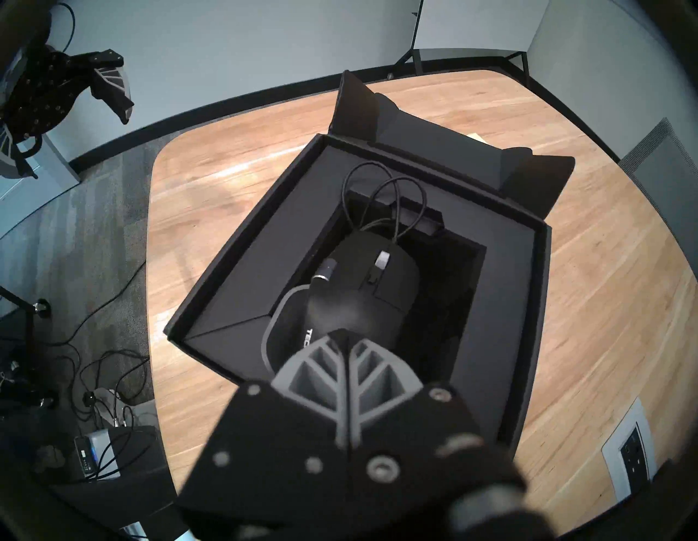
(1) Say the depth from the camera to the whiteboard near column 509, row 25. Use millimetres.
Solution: 1518 mm.
